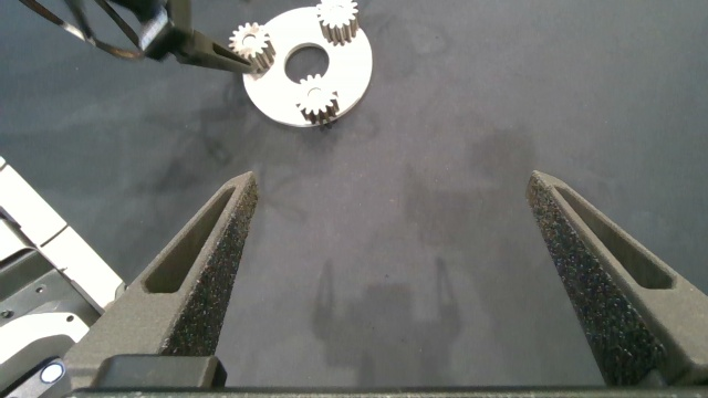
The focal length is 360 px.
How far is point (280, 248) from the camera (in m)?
0.344
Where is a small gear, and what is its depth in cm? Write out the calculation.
Position in the image: (251, 44)
Edge pixels: (238, 30), (274, 60)
Size in the image = √((274 − 238)² + (60 − 30)²) = 47 px
True size ≈ 4.5 cm
Depth = focal length × true size ÷ size in the image = 360 × 4.5 ÷ 47 = 34.5 cm
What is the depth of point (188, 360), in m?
0.062
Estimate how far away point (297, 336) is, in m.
0.325
